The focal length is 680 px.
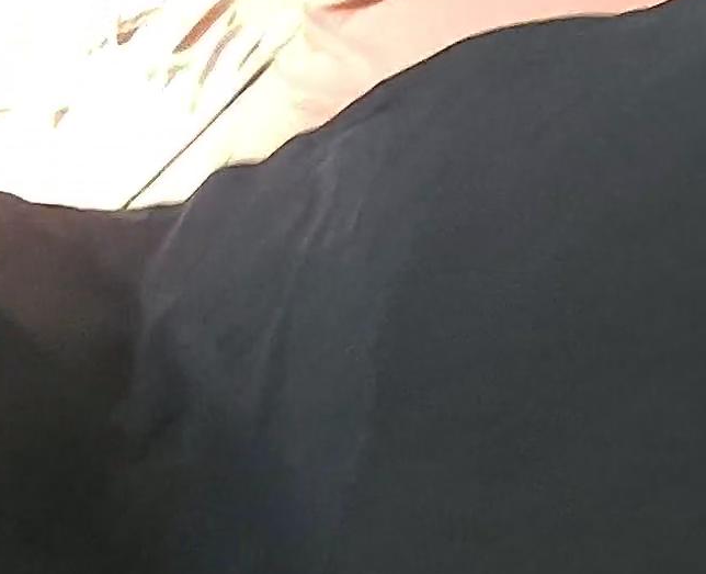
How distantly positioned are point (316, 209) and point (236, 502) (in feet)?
0.494

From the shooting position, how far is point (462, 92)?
34.1 centimetres

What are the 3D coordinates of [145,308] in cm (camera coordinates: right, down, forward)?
(-11.3, 0.9, 37.3)

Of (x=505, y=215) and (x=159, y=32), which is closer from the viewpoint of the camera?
(x=505, y=215)

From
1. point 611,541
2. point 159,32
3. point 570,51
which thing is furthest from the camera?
point 159,32

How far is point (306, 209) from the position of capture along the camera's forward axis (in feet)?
1.136

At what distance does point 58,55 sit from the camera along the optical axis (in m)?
0.982

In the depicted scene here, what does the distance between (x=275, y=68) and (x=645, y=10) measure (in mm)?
298

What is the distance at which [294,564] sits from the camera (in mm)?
220

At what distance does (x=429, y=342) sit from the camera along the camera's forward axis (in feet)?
0.807

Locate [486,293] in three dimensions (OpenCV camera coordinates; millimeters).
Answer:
(47, 2, 246)

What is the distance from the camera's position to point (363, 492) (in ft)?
0.724

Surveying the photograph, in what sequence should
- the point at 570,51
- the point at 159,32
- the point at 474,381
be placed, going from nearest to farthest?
the point at 474,381 < the point at 570,51 < the point at 159,32

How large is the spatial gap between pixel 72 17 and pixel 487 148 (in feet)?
3.242

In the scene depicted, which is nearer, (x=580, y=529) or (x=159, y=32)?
(x=580, y=529)

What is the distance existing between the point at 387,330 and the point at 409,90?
16.6cm

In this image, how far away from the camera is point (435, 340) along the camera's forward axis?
0.245 m

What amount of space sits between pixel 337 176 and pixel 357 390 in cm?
13.8

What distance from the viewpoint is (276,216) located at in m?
0.358

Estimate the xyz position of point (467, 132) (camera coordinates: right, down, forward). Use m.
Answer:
(0.051, -0.072, 0.315)

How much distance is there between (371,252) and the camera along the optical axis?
0.298 m
